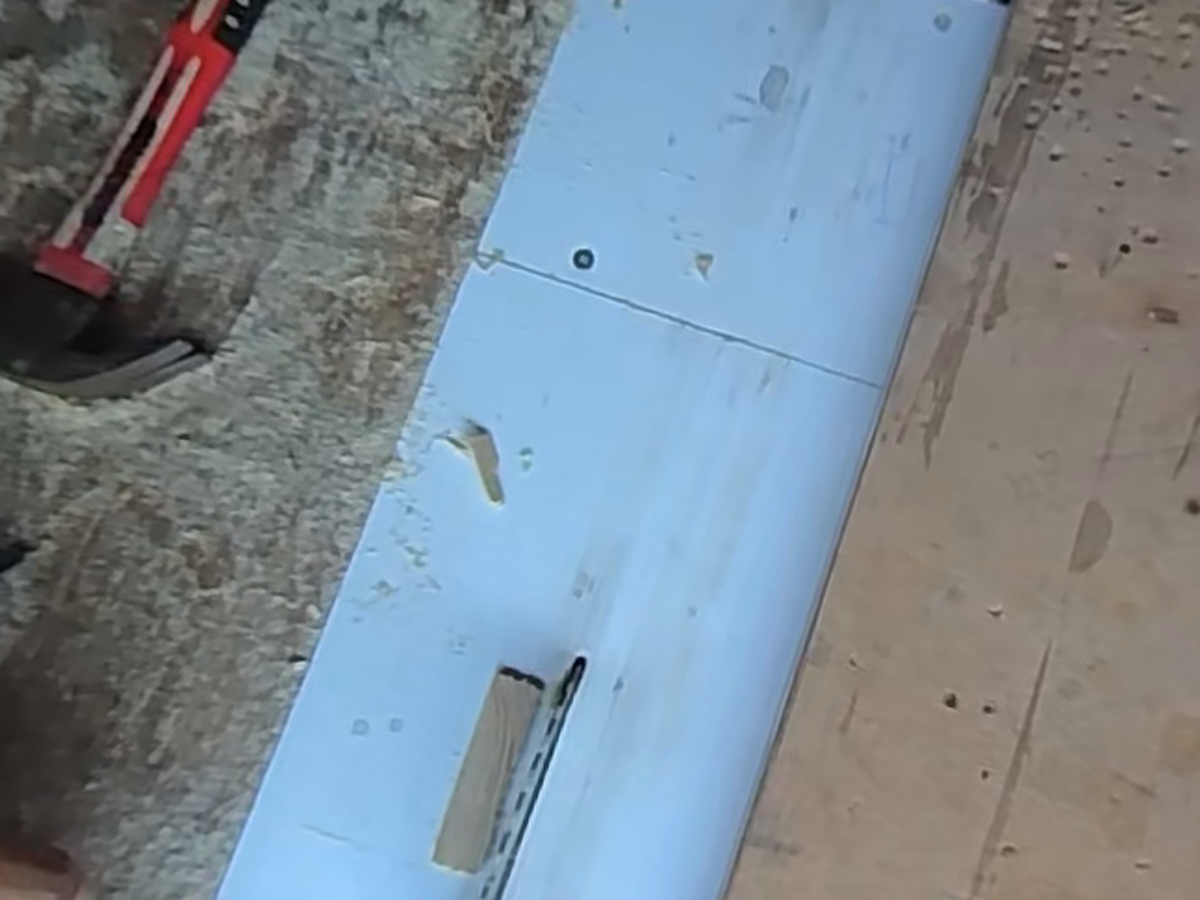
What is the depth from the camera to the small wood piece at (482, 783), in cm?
38.8
